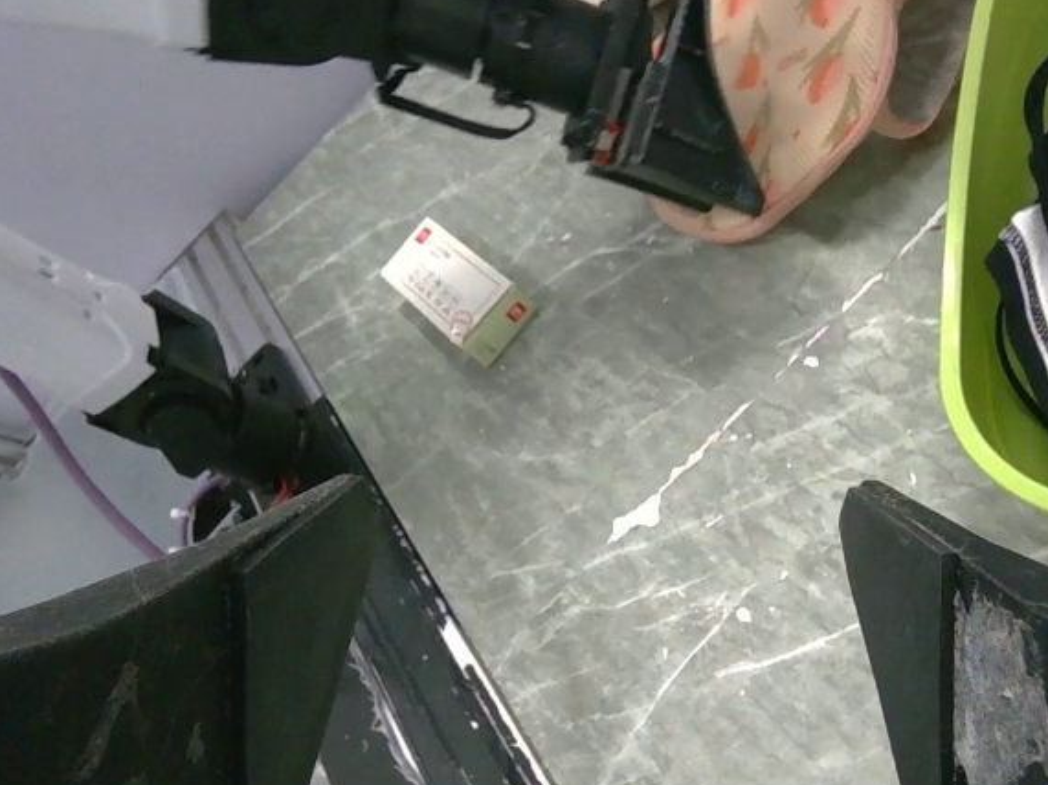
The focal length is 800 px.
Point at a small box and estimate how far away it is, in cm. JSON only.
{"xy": [463, 292], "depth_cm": 52.6}
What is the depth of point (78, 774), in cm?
7.0
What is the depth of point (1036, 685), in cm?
7.7
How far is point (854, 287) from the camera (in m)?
0.448
